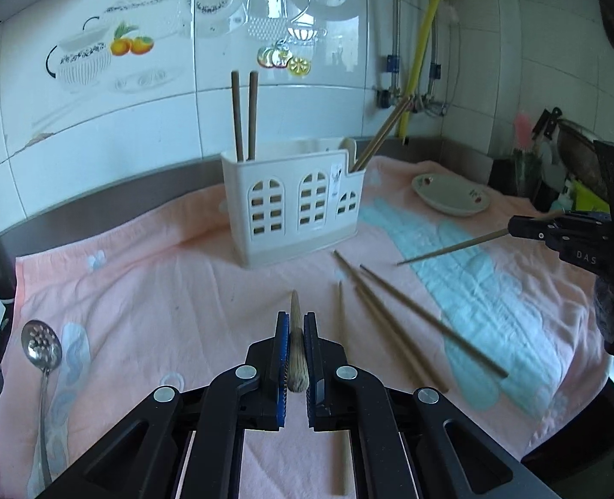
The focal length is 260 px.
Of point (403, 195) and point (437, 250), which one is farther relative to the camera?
point (403, 195)

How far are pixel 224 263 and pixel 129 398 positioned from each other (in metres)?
0.213

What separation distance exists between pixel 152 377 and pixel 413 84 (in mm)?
683

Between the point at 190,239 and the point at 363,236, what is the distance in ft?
0.888

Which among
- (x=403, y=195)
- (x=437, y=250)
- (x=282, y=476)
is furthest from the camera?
(x=403, y=195)

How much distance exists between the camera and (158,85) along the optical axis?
0.913 ft

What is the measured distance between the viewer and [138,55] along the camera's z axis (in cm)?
23.5

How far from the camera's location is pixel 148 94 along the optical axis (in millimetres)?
278

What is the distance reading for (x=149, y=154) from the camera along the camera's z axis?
0.328 m

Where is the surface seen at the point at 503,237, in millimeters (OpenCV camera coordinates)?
(393, -26, 422)

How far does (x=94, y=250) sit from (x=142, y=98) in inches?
9.33

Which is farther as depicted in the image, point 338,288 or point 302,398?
point 338,288

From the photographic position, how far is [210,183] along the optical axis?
1.246ft

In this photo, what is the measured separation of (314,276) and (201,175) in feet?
0.741

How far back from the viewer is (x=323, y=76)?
1.319 feet

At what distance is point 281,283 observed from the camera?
0.319m

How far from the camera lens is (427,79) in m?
0.483

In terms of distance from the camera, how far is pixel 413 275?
0.337 metres

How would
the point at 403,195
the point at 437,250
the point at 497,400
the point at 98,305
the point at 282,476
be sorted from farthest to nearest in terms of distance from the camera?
the point at 403,195
the point at 437,250
the point at 98,305
the point at 497,400
the point at 282,476

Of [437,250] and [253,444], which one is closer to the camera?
[253,444]

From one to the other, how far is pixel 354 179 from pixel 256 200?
140mm

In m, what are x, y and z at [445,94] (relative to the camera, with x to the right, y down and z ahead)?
(0.377, -0.417, 0.554)

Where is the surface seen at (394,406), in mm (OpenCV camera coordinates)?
(26, 45, 64)
